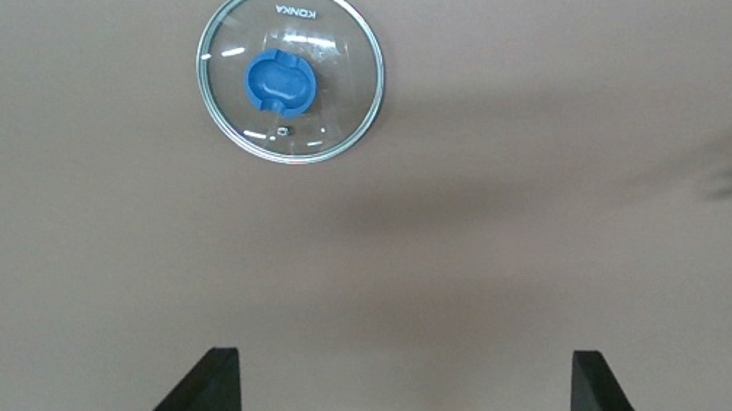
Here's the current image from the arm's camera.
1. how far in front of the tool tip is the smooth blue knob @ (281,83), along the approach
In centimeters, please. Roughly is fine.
34
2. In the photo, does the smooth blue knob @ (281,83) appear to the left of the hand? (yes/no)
Yes
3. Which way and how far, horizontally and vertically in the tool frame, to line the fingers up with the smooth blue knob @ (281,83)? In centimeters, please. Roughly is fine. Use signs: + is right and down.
[-13, -9]
